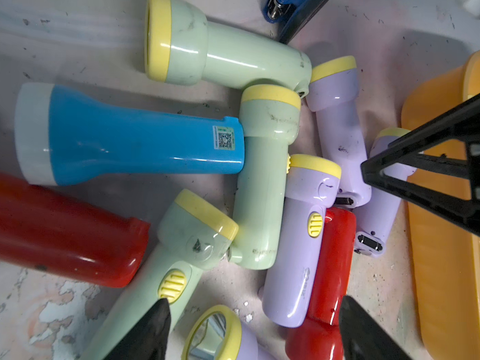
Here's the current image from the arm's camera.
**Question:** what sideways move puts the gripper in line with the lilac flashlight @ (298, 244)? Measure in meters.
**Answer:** 0.033 m to the right

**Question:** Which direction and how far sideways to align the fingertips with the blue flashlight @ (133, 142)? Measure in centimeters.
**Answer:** 6.6 cm to the left

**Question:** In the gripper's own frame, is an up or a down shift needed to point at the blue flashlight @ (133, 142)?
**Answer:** Up

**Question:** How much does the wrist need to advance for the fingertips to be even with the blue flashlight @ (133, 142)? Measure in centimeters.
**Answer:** Roughly 5.5 cm

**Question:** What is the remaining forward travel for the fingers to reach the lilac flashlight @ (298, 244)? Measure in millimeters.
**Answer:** Roughly 66 mm

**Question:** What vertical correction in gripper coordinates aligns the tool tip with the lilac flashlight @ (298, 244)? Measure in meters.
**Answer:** 0.036 m down

